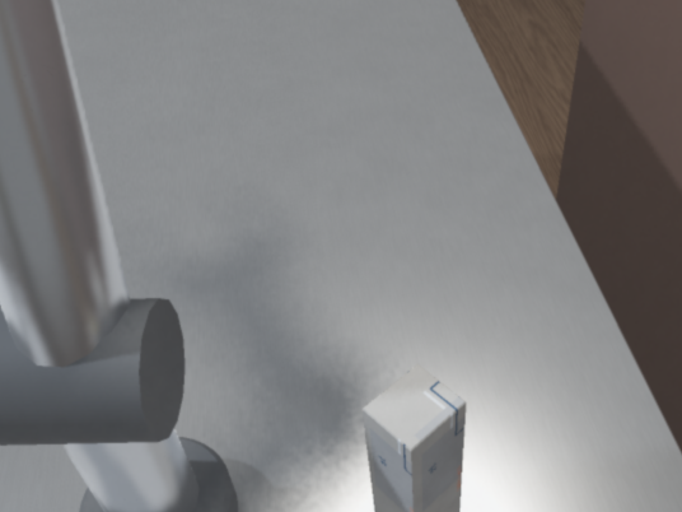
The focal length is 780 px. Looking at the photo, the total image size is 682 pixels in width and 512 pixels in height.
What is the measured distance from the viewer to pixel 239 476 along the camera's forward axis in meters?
0.626

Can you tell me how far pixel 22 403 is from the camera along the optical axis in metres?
0.434

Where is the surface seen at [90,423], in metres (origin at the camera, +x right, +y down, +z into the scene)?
(-0.135, 0.091, 0.438)

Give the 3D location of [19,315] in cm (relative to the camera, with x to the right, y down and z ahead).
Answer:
(-16.4, 3.1, 41.9)

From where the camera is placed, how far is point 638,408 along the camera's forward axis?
0.634 metres

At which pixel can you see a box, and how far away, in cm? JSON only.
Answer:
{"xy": [416, 469], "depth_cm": 44.6}

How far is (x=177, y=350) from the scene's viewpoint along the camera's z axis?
495mm

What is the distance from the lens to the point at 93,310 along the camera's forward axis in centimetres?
42.6

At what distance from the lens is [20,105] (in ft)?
1.205

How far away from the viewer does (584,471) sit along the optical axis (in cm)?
59.8

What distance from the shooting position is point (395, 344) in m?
0.706
